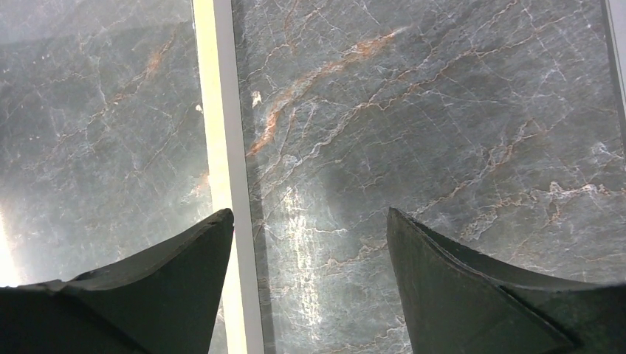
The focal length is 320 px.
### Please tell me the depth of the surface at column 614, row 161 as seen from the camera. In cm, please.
I'd estimate 14.7cm.

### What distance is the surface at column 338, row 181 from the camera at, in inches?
It's roughly 7.7in from the lens.

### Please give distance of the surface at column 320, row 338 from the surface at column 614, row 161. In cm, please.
Straight line: 18.5cm.

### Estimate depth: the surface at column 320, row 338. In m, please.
Estimated at 0.206m.

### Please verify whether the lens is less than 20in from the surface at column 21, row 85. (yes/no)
yes

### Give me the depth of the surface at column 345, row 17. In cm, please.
About 18.8cm from the camera.

